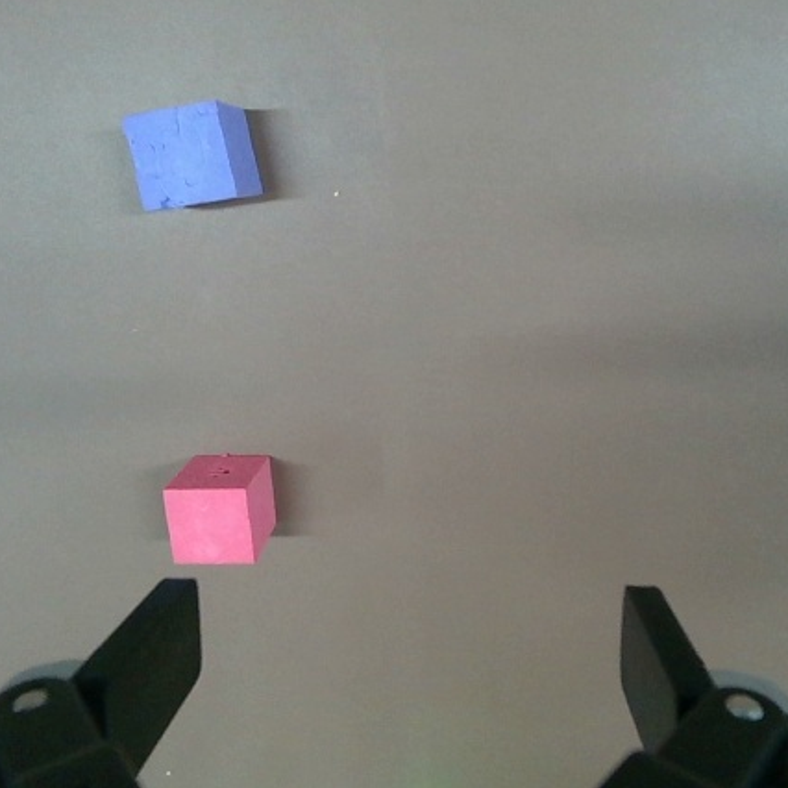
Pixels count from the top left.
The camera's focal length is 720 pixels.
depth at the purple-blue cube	445 millimetres
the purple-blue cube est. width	75 millimetres
